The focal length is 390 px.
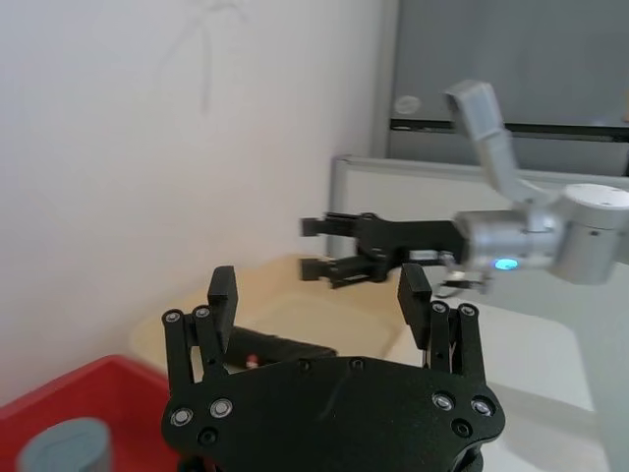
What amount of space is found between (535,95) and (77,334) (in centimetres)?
101.4

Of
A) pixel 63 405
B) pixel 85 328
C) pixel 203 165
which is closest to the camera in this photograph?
pixel 63 405

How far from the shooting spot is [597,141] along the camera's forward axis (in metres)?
0.88

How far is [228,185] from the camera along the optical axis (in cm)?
58.3

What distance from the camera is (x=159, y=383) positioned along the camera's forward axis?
12.86 inches

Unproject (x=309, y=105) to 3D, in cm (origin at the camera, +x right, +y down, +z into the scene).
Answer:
(-1.1, -25.9, 74.4)

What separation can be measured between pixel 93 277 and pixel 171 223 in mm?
118

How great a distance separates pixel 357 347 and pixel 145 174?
346 mm

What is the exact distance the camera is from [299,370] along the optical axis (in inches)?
4.36

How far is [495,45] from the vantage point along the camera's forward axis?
90.7 centimetres

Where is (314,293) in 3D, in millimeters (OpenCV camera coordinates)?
(0, 88, 643)

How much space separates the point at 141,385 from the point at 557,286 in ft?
2.43

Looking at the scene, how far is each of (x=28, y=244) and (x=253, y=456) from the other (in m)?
0.36

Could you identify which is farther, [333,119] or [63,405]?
[333,119]

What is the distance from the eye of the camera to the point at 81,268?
40.0 centimetres

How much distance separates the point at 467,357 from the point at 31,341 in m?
0.40

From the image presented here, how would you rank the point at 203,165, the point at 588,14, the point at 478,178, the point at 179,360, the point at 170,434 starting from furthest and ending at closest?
the point at 588,14 > the point at 478,178 > the point at 203,165 > the point at 179,360 > the point at 170,434

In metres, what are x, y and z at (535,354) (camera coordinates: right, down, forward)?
(0.304, 0.157, 0.531)

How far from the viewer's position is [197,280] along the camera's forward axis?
1.832 feet

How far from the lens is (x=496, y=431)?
0.306 feet

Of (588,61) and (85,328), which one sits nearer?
(85,328)

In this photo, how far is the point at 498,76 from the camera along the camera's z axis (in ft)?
3.01

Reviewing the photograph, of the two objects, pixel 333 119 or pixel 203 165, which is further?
pixel 333 119
